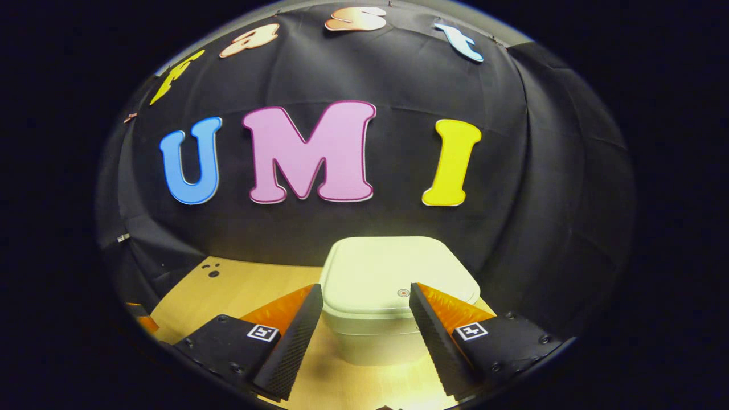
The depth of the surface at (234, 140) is 0.37 m.
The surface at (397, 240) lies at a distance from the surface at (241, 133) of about 0.48 m.
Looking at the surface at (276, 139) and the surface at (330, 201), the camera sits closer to the surface at (276, 139).
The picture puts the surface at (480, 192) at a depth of 0.52 m.
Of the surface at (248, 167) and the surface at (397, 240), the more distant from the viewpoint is the surface at (248, 167).
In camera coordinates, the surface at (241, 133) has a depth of 0.36 m.
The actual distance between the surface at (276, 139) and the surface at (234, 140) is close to 0.13 m.
